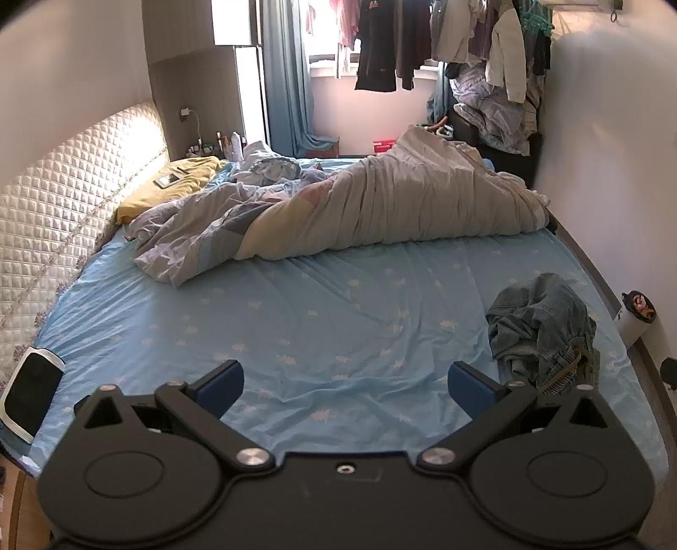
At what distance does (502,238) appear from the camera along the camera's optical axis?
966 mm

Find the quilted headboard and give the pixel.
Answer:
(64,212)

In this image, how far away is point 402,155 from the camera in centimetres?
103.3

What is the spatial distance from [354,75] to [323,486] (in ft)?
9.200

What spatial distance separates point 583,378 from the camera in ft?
1.576

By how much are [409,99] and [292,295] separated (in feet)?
7.992

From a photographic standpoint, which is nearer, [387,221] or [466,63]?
[387,221]

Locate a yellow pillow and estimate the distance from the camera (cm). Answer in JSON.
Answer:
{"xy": [169, 191], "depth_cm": 121.4}

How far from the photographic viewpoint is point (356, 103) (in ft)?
7.924

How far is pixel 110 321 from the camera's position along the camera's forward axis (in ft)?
2.426

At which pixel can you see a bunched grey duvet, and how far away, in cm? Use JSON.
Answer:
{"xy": [381, 216], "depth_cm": 86.5}

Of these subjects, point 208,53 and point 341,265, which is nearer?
point 341,265

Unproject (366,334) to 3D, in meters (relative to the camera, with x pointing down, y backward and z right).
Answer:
(0.107, -0.707, 0.049)

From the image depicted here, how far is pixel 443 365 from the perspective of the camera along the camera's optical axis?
62.9 centimetres

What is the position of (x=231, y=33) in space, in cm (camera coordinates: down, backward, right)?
(-149.7, -130.8, -67.0)

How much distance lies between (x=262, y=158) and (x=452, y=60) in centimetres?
122.9

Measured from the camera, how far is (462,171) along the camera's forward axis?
89.5 centimetres

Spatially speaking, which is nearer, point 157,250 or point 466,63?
point 157,250

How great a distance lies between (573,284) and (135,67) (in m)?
2.205

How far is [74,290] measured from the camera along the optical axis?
84.4 cm
